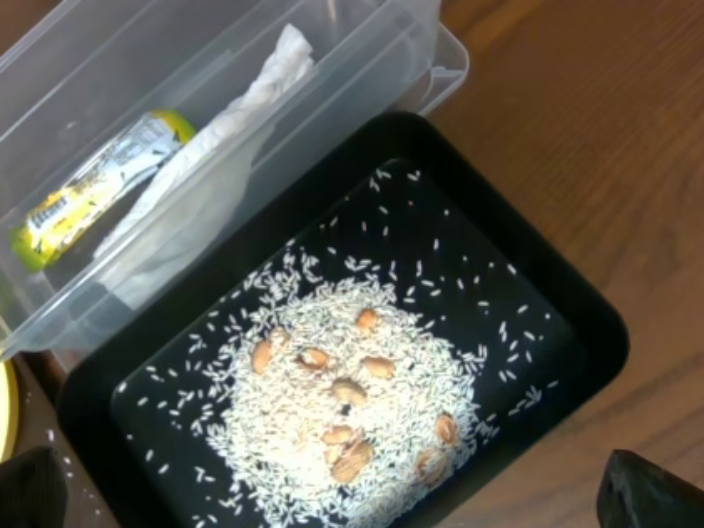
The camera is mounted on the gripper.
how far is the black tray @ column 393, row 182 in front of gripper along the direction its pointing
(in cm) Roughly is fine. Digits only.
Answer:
27
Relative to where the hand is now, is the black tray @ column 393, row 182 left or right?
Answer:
right
